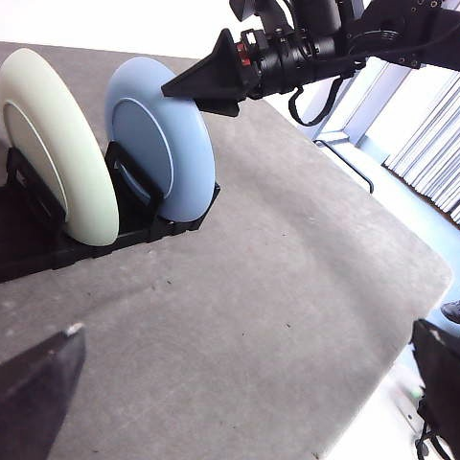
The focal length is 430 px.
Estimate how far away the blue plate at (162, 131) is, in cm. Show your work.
True size ≈ 18.1 cm
Edges: (117, 69), (208, 206)
Size in the image = √((208 - 117)² + (206 - 69)²) = 164 px
Depth = focal length × true size / size in the image = 430 × 18.1 / 164 = 47.5 cm
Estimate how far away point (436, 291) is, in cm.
83.4
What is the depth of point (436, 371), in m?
0.107
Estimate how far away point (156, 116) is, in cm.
45.8
